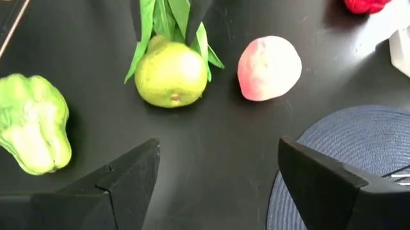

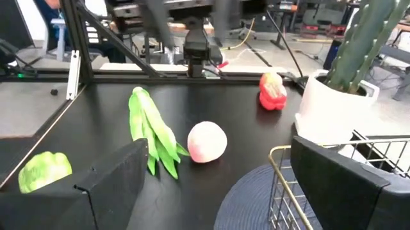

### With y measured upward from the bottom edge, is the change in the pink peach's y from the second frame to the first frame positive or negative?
positive

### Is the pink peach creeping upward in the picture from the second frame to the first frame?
yes

